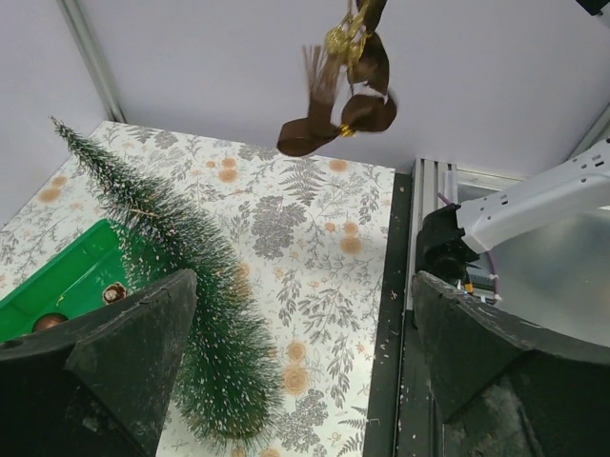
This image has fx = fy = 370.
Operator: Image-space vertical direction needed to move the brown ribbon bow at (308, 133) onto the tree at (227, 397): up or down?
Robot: down
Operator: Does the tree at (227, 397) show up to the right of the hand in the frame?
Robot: no
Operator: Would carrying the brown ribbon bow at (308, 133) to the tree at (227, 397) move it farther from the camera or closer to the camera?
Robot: farther
